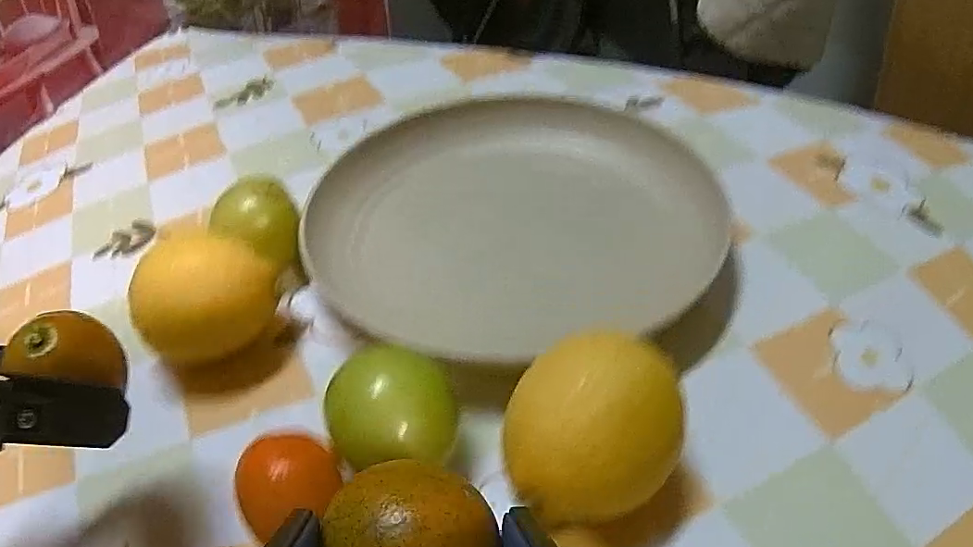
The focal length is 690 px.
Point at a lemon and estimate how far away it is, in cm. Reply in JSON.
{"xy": [593, 416], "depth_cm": 19.5}
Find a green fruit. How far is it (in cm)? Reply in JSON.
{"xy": [255, 211], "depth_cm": 30.8}
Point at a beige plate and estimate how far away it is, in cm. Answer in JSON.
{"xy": [491, 228], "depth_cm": 32.8}
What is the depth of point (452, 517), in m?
0.137
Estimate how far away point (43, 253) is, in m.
0.388
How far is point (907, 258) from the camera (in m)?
0.284
